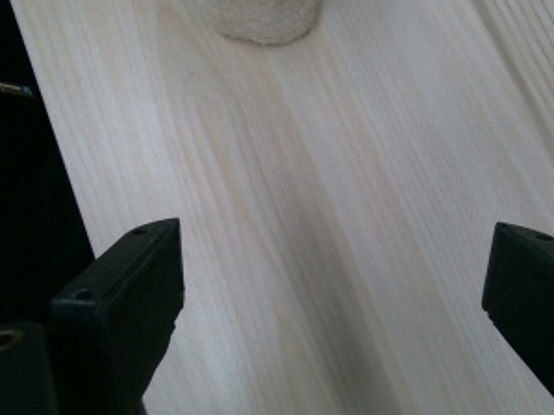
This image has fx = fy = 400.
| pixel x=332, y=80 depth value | 18.5 cm |
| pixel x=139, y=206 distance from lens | 18.5 cm |
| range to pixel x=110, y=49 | 19.8 cm |
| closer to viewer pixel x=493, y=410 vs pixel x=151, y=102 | pixel x=493, y=410 |
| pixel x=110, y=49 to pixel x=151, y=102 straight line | 3.6 cm |
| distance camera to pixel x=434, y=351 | 16.5 cm |
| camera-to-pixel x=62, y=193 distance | 29.5 cm |
